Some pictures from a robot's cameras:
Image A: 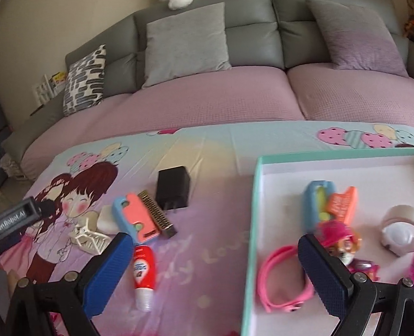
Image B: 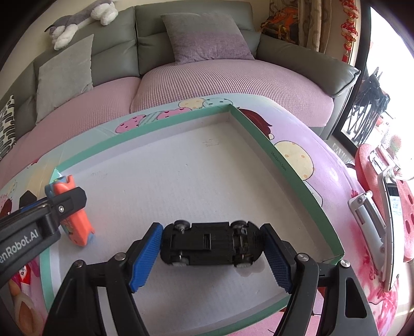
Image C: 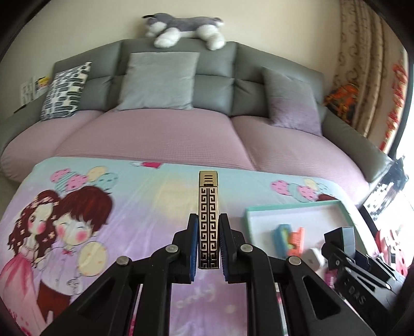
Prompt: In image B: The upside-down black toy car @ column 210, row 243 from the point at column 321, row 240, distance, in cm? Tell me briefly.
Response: Close to 10.6 cm.

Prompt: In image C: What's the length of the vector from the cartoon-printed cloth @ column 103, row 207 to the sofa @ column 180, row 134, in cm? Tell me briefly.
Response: Around 35.8 cm.

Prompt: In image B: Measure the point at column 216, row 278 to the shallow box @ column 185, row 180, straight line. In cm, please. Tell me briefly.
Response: Straight line: 10.3 cm.

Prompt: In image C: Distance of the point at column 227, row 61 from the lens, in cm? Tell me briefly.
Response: The camera is 80.8 cm from the point at column 227, row 61.

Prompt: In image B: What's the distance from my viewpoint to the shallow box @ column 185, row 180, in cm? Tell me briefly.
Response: Estimated at 17.1 cm.

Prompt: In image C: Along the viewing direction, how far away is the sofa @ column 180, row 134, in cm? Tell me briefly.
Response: Close to 53.0 cm.

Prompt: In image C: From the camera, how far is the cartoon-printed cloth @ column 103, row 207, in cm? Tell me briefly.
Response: It's 26.0 cm away.

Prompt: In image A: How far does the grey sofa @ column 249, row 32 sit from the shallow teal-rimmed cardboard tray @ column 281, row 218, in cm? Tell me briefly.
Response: Best guess: 88.9 cm.

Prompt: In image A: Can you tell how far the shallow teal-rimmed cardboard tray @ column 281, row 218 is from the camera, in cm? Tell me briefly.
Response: Maybe 20.1 cm.

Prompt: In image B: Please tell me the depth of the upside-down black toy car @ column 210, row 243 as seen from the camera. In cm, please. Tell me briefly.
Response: 10.3 cm from the camera.

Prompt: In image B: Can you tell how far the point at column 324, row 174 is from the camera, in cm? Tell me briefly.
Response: Maybe 17.0 cm.

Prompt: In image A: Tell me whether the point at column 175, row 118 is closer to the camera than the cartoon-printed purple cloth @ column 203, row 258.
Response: No

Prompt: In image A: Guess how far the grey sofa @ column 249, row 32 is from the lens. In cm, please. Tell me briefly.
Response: It's roughly 75.5 cm from the lens.

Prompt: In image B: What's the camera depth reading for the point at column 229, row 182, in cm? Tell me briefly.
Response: About 16.8 cm from the camera.

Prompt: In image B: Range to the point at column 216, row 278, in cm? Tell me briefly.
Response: I'd say 11.5 cm.

